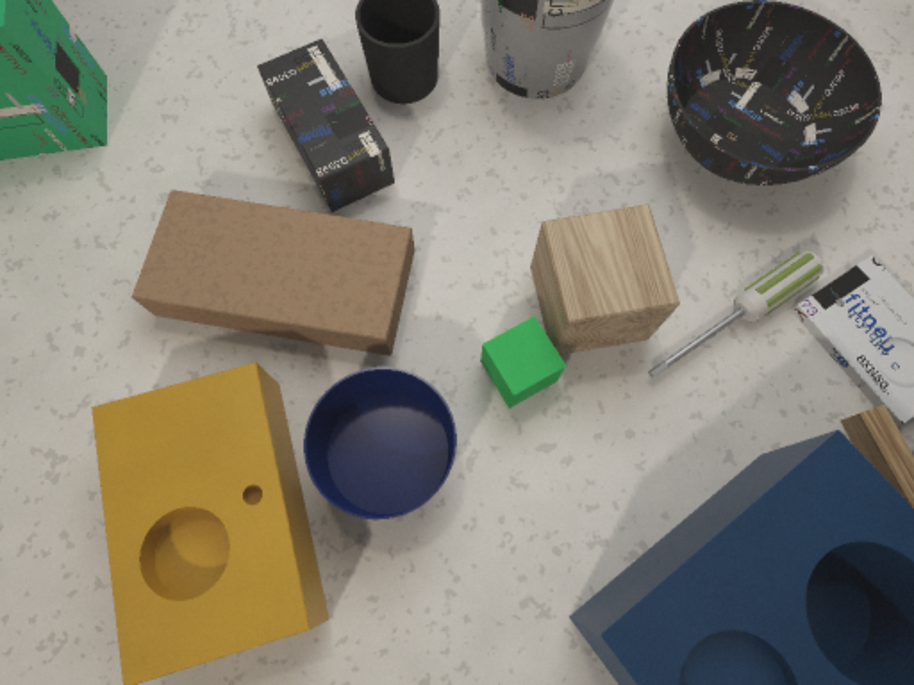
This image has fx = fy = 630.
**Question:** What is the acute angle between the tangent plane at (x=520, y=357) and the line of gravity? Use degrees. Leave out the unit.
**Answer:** 90

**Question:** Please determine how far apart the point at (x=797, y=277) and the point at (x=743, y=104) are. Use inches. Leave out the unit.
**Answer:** 4.9

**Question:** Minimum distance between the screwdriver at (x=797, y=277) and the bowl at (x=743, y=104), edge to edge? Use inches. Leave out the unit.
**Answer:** 1.5

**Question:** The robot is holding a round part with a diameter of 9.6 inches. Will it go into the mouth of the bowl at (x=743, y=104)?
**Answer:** no

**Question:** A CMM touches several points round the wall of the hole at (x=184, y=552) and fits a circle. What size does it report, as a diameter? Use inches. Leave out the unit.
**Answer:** 1.5

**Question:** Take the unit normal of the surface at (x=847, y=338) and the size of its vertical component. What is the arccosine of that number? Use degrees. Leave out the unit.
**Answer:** 0

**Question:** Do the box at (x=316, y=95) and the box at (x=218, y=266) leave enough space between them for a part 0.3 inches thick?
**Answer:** yes

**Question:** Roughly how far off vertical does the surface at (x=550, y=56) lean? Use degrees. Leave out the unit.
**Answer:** 5

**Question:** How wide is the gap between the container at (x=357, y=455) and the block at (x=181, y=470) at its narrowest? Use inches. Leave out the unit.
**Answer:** 0.5

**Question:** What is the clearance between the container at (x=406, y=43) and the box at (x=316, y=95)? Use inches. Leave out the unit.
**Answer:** 0.7

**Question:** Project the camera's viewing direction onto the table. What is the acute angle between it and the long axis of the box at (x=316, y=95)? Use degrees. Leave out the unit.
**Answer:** 29

